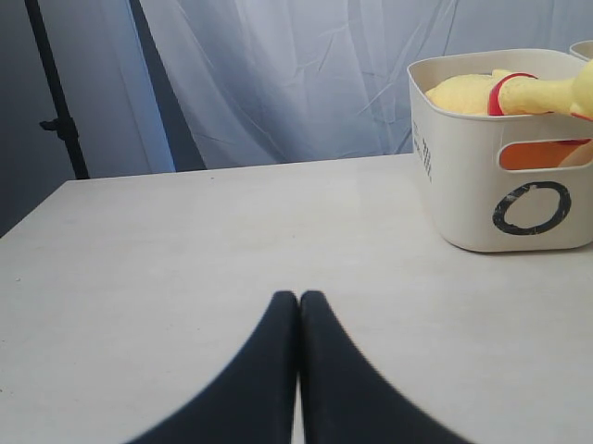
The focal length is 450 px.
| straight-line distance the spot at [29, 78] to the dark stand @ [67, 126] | 35 centimeters |
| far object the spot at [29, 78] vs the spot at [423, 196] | the spot at [29, 78] |
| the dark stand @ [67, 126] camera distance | 81 centimeters |
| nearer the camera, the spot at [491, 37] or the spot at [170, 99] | the spot at [491, 37] |
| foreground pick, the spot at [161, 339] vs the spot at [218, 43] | the spot at [161, 339] |
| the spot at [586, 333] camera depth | 35 centimeters |
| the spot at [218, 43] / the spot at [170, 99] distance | 22 centimeters |
